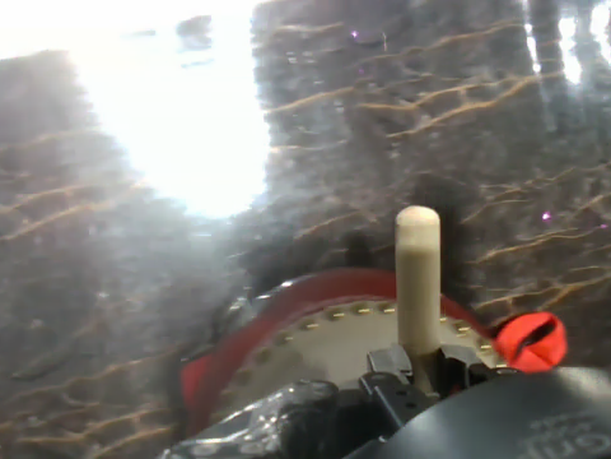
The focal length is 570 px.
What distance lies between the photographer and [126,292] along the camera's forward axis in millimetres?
364

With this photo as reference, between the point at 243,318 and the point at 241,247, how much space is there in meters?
0.074

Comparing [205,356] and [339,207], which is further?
[339,207]

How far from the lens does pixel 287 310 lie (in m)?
0.288

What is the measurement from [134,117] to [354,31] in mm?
150

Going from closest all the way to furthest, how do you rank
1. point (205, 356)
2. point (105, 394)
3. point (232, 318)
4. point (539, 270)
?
point (232, 318) < point (205, 356) < point (105, 394) < point (539, 270)

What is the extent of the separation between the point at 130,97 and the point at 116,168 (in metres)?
0.045

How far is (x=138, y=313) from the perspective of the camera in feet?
1.199

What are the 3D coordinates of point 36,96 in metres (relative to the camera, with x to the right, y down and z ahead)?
(-0.161, -0.079, 0.351)

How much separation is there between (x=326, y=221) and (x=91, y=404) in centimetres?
18.8

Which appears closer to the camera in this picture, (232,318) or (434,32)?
(232,318)

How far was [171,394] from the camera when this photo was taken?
371 mm

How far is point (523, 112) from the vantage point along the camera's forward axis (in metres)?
0.393

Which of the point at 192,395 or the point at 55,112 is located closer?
the point at 192,395

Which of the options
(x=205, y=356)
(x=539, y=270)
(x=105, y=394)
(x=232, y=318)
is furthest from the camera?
(x=539, y=270)

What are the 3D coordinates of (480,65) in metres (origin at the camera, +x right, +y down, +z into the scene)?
(0.118, -0.110, 0.387)

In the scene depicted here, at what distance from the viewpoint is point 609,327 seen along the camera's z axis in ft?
1.341

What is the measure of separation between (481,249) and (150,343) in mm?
228

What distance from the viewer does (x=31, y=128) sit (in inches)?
13.84

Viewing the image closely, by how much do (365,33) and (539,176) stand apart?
0.154 m

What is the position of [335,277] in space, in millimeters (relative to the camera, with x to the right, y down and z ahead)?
(16, 26, 314)

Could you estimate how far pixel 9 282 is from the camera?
1.164ft

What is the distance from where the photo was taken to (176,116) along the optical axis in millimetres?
363
